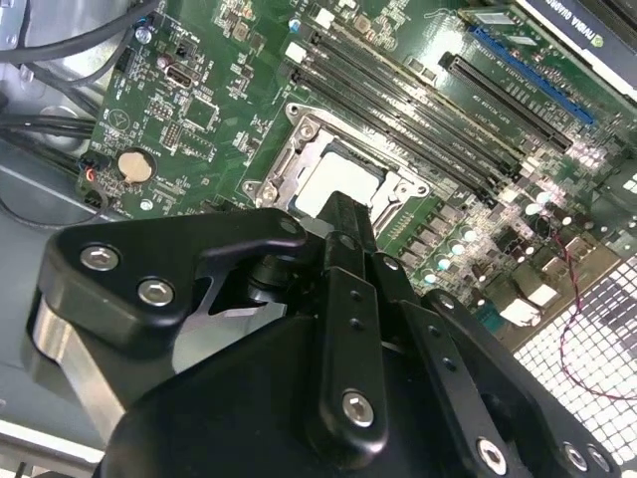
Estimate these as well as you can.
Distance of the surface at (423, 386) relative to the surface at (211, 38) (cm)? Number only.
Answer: 20.6
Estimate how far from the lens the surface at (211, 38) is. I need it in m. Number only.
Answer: 0.211
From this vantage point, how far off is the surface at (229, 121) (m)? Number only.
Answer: 0.233
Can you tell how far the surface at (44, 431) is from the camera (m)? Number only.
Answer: 0.141
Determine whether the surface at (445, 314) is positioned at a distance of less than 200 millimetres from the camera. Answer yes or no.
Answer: yes
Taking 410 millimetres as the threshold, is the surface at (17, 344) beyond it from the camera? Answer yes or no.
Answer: no
